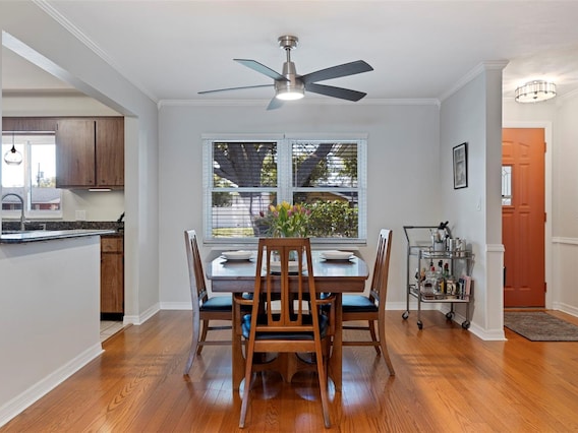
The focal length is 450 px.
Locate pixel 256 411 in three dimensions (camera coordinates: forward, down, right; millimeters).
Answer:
(2464, 1072, -176)

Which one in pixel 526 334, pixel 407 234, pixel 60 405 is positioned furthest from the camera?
pixel 407 234

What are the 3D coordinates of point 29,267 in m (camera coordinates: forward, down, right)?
(2.53, 0.29, -1.47)

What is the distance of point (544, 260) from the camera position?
519 cm

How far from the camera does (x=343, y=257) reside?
10.9ft

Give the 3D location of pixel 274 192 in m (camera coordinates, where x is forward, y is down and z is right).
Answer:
(5.14, -0.27, -0.17)

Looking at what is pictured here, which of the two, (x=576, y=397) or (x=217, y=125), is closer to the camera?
(x=576, y=397)

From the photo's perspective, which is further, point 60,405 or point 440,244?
point 440,244

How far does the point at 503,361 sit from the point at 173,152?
3.87 meters

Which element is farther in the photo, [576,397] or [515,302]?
[515,302]

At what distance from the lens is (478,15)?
9.62ft

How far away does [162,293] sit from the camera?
5107 mm

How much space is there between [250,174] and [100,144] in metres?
1.63

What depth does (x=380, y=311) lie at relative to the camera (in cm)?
304

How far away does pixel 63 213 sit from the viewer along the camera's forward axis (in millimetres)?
5074

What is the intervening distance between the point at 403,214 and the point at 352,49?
2.20 m

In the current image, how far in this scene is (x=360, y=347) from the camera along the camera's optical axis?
368cm

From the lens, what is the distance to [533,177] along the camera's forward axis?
519 cm

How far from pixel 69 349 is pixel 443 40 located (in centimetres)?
347

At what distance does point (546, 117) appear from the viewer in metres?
5.14

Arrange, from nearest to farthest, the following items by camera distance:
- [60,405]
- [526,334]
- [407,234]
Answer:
[60,405] < [526,334] < [407,234]

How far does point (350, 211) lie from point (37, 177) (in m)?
3.60

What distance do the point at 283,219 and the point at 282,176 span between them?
2373 mm
